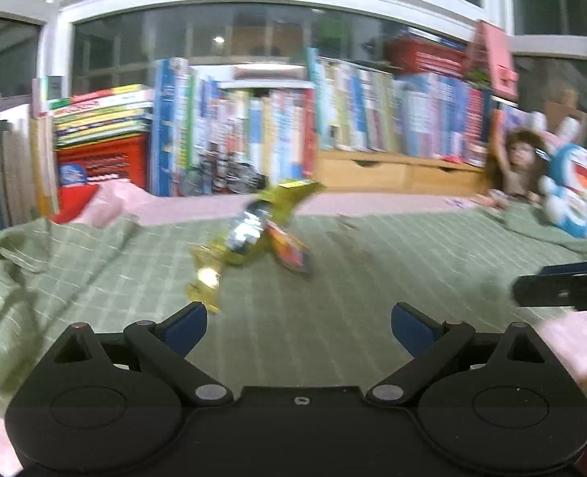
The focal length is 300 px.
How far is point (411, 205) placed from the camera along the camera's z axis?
0.61m

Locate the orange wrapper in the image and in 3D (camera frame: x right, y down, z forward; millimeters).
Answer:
(288, 252), at (-5, 15, 322)

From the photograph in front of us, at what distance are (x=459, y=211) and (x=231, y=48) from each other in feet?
2.52

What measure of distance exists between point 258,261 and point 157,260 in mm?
131

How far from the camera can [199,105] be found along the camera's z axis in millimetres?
566

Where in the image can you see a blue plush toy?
[573,192]

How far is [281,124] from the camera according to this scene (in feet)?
2.09

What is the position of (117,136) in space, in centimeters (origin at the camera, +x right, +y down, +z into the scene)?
(-35.3, -20.0, 50.3)

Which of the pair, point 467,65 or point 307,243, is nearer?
point 307,243

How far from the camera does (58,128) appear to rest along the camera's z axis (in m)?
0.47

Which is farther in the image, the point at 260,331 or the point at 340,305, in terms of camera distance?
the point at 340,305

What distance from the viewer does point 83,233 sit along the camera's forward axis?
0.37m

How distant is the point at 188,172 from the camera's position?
602 millimetres

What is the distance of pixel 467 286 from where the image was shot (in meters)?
0.33

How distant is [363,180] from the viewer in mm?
684

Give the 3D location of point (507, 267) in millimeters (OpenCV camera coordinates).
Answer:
(324, 46, 374)

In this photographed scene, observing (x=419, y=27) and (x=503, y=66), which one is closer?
(x=503, y=66)

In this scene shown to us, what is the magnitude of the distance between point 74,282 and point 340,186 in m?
0.56

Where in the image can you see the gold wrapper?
(204, 282)

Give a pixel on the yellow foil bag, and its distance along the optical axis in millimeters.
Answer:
(271,211), 318 millimeters

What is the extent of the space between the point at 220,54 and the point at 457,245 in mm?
806
